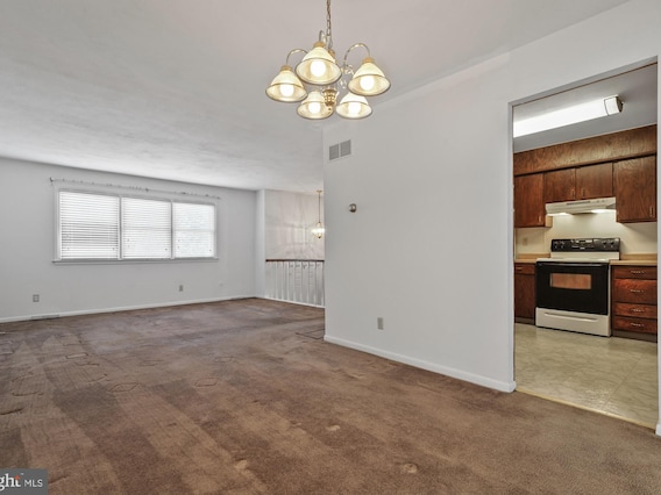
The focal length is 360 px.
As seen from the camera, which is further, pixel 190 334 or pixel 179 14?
pixel 190 334

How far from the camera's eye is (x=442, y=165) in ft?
10.6

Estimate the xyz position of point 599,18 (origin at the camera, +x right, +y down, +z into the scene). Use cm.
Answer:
(173, -148, 230)

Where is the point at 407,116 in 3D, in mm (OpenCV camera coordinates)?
(752, -1267, 3515)

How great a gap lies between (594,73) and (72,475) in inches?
148

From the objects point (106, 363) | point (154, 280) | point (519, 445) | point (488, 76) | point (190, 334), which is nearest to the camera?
point (519, 445)

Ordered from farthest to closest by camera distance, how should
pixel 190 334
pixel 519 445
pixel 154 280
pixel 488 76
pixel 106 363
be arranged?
pixel 154 280, pixel 190 334, pixel 106 363, pixel 488 76, pixel 519 445

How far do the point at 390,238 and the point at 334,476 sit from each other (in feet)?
7.64

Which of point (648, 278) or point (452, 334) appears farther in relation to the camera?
point (648, 278)

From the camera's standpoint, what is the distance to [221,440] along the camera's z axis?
83.6 inches

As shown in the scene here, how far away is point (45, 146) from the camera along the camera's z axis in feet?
17.1

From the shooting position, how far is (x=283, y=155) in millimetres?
5721

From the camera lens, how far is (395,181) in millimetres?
3629

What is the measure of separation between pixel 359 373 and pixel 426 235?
139cm

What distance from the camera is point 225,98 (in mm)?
3625

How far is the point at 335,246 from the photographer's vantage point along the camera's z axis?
434 centimetres

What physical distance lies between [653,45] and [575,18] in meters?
0.49

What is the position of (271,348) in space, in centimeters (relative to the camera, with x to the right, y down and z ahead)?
(-67, 115, 419)

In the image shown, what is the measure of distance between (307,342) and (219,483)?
273cm

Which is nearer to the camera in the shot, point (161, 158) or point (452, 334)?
point (452, 334)

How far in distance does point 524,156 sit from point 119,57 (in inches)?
206

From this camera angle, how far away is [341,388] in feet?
9.52

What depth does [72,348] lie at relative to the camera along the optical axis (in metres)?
4.28
